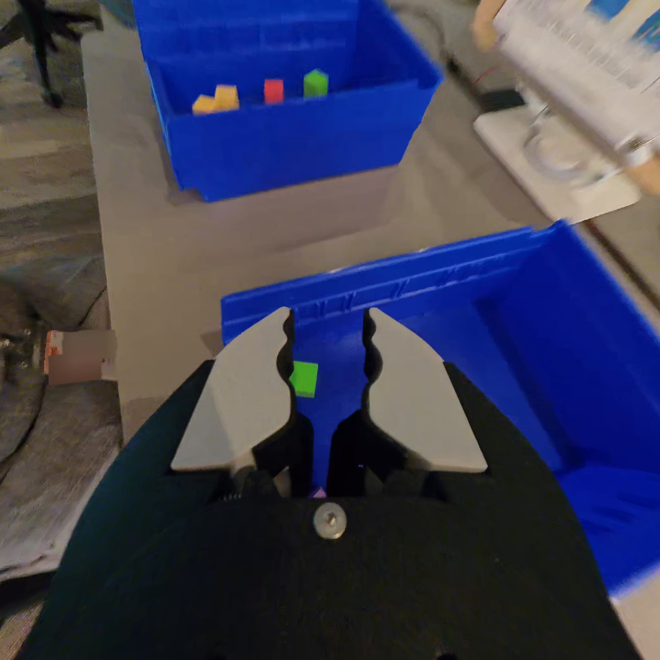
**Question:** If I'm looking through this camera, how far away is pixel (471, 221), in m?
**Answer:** ~0.359 meters

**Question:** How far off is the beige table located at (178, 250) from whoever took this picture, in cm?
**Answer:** ~30.4 centimeters

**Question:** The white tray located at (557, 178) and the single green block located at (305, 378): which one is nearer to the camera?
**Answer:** the single green block

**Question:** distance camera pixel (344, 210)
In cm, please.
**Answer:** ~34.7 centimeters

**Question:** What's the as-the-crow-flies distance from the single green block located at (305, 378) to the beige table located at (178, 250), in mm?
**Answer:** ~206 millimeters

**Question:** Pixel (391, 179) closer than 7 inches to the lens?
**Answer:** no

